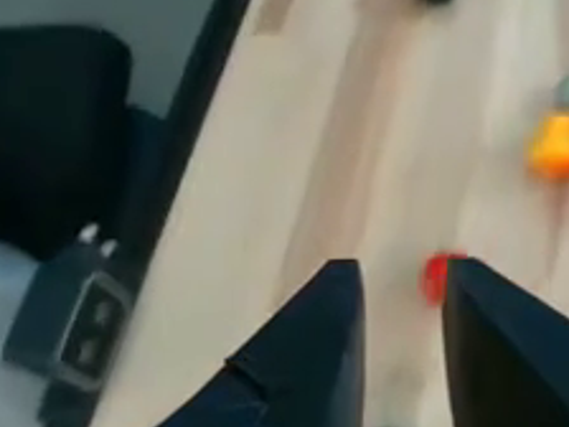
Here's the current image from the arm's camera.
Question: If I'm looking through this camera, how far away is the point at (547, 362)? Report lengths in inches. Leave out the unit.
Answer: 3.0

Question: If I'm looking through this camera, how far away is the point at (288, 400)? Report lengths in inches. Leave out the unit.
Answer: 2.8

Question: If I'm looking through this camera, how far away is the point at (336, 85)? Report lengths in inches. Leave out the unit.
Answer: 17.0

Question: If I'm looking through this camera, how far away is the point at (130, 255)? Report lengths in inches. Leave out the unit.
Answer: 16.2

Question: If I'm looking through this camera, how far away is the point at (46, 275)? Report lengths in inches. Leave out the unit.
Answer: 14.0

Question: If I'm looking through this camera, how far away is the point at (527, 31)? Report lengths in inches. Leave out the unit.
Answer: 16.7

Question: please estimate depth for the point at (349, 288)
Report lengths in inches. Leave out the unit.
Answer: 3.8

